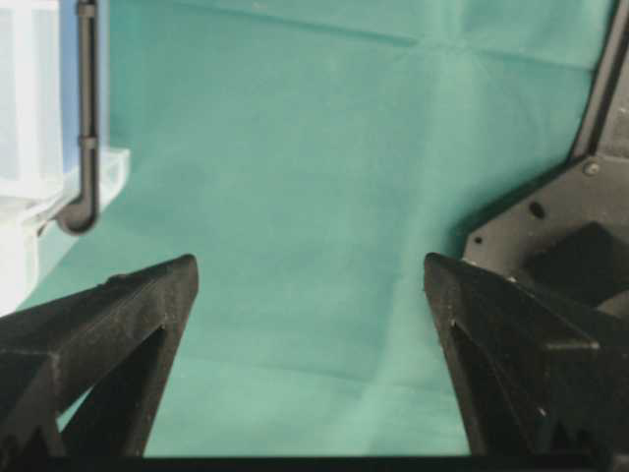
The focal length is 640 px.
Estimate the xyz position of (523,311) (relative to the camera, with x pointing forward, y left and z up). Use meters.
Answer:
(0.110, -0.037, -0.011)

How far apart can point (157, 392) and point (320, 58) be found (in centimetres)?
28.3

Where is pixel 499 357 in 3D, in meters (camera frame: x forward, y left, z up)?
(0.116, -0.034, -0.020)

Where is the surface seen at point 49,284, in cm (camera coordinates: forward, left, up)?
(44.1, 18.0, -2.7)

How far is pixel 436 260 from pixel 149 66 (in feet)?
0.937

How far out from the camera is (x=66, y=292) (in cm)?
44.4

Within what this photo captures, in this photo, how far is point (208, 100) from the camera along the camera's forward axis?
1.280 ft

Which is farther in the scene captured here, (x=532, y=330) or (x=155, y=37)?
(x=155, y=37)

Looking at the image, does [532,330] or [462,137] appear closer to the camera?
[532,330]

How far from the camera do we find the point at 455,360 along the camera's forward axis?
13.9 centimetres

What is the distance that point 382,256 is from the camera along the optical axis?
429mm

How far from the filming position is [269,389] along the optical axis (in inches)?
18.69

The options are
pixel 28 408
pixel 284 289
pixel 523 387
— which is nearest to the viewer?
pixel 28 408

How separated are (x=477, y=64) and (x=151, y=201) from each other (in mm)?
220

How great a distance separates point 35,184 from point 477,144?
0.857 ft

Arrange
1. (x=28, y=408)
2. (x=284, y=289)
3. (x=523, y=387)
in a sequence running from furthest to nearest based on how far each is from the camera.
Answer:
(x=284, y=289) → (x=523, y=387) → (x=28, y=408)

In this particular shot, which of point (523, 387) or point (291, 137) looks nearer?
point (523, 387)

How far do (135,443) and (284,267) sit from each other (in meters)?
0.312

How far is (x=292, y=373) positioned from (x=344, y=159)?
0.542 ft

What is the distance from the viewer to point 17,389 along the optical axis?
0.277 feet

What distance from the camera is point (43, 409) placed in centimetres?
9.1

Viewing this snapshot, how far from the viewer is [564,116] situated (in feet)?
1.271

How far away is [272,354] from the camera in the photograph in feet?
1.517
